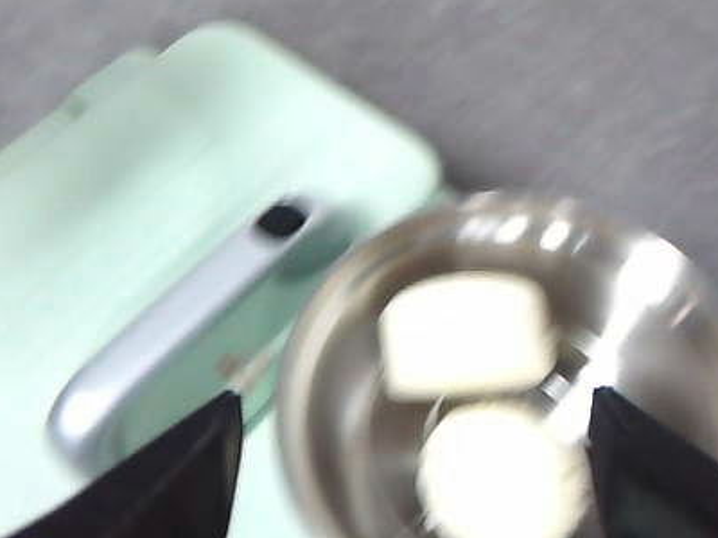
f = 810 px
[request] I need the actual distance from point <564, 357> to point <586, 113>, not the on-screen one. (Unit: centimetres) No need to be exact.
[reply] 22
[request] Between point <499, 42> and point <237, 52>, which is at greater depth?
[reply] point <499, 42>
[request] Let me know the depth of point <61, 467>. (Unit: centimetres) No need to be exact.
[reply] 31
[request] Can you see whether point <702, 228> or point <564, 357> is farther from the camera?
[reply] point <702, 228>
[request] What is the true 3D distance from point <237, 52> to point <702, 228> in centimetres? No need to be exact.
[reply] 27
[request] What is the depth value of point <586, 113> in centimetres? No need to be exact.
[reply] 48
